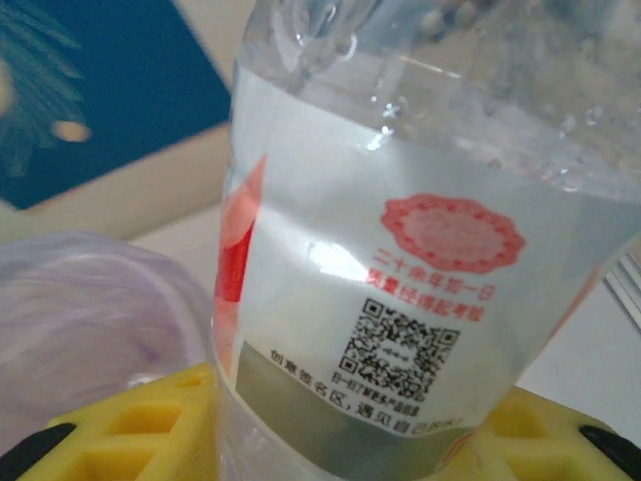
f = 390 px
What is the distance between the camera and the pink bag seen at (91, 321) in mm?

330

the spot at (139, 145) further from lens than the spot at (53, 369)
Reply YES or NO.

YES.

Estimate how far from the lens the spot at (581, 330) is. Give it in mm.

429

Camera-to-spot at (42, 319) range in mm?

308

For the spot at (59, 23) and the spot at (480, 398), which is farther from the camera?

spot at (59, 23)

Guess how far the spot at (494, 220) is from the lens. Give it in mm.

46

